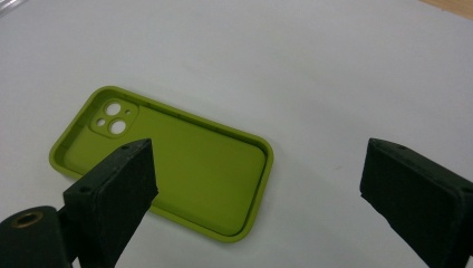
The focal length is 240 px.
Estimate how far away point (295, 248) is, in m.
0.161
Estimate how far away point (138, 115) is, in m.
0.200
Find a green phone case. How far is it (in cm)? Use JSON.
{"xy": [190, 162], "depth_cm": 18.3}
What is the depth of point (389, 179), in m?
0.082
